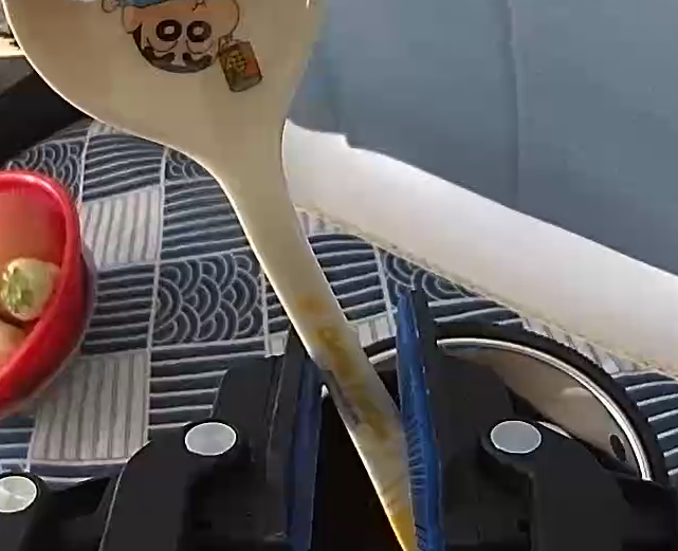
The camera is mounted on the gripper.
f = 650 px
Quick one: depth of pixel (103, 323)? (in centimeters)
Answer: 40.7 centimeters
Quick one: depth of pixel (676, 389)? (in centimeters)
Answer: 31.6 centimeters
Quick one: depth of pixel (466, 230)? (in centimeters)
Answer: 42.4 centimeters
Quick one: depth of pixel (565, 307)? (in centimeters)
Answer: 37.1 centimeters
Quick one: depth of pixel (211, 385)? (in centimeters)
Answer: 36.8 centimeters
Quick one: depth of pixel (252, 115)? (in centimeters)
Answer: 8.5 centimeters
